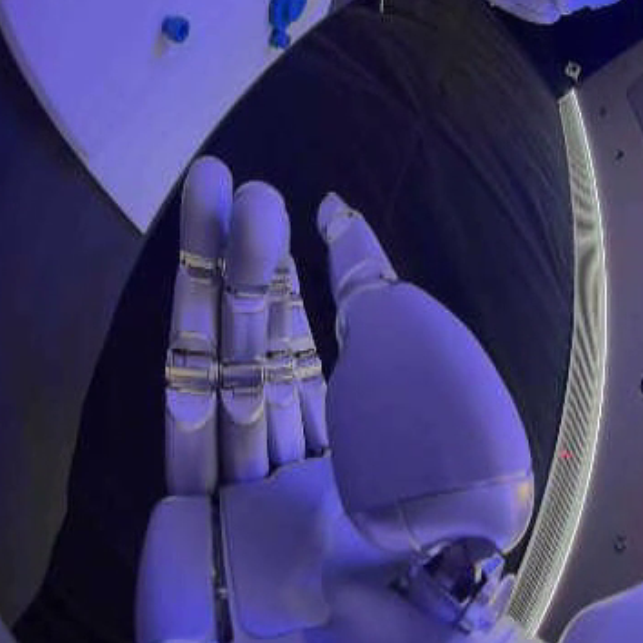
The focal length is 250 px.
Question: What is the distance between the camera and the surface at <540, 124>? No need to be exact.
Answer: 105 centimeters or so.

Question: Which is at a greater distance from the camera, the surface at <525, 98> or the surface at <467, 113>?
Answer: The surface at <525, 98> lies farther out.

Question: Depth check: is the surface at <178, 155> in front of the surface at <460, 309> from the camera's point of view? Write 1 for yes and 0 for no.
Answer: 1

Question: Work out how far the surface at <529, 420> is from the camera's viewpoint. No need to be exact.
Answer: It's 78 centimeters away.

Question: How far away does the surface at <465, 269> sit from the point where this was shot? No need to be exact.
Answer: 72 centimeters from the camera.

